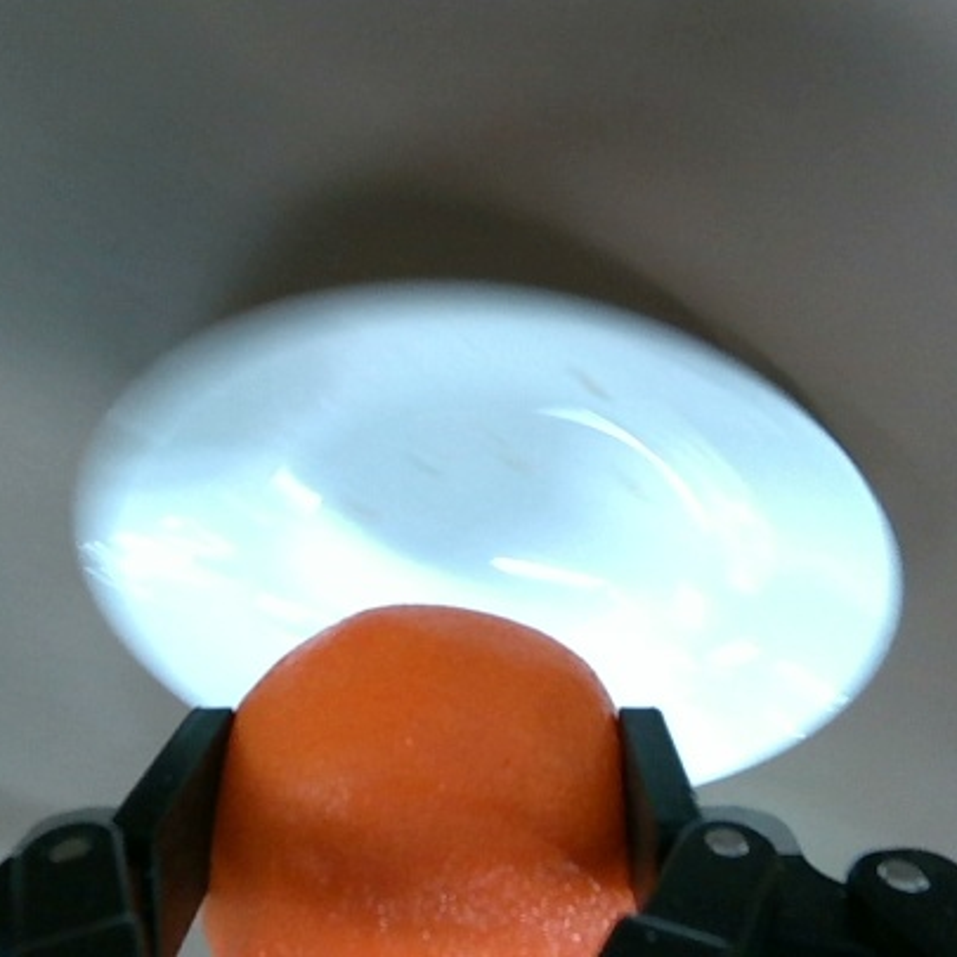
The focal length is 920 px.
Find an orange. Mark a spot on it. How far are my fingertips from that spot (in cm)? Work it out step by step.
Where the fingertips would meet: at (425, 746), depth ≈ 16.4 cm
Orange: at (419, 802), depth ≈ 12.7 cm
Ahead = object depth - fingertip depth = 12.7 - 16.4 = -3.7 cm
Right of the fingertips ≈ 0.2 cm
Down from the fingertips ≈ -0.6 cm
Distance = √(ahead² + right² + down²) = √((-3.7)² + 0.2² + (-0.6)²) = 3.8 cm
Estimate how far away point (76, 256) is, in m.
0.235
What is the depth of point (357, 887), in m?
0.122
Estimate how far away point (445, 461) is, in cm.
26.7
